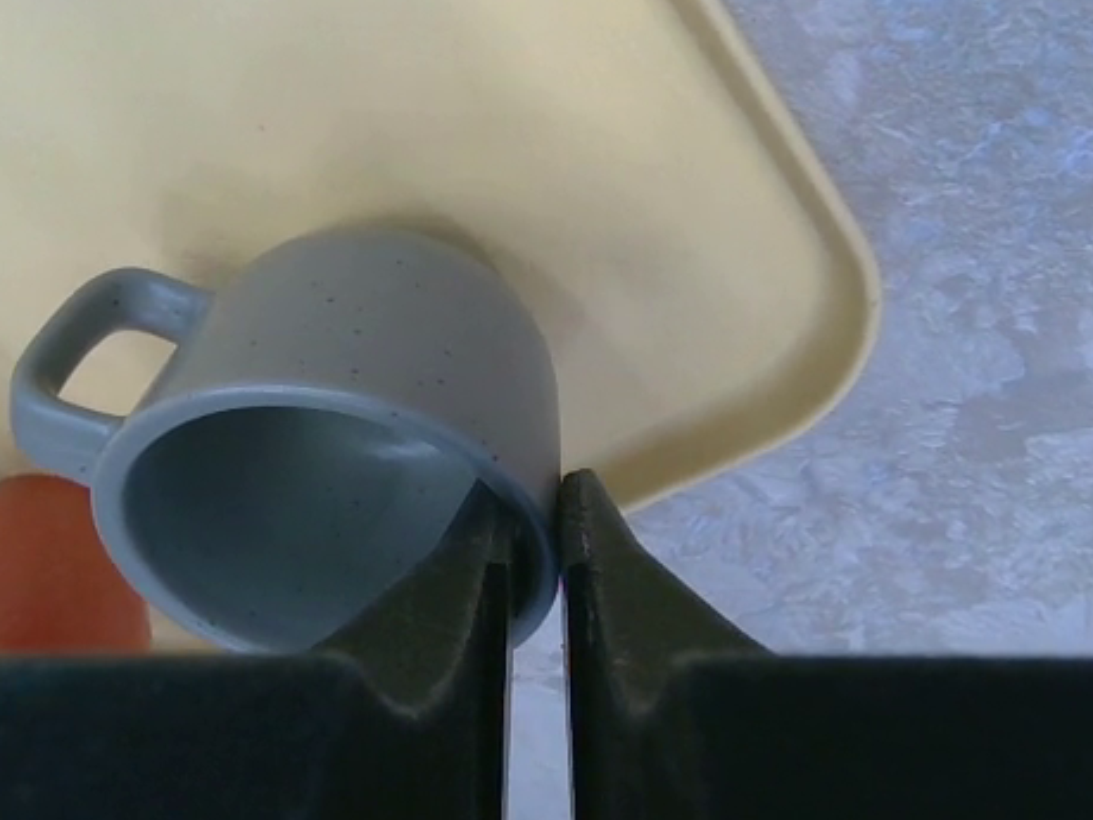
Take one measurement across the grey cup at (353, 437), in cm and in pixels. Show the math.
Actual size: about 7.9 cm
Opposite edges: (25, 452), (557, 429)
Size in the image = sqrt((557 - 25)^2 + (452 - 429)^2) = 532 px
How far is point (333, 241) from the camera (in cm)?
14.2
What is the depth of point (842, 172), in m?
0.16
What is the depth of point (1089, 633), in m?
0.24
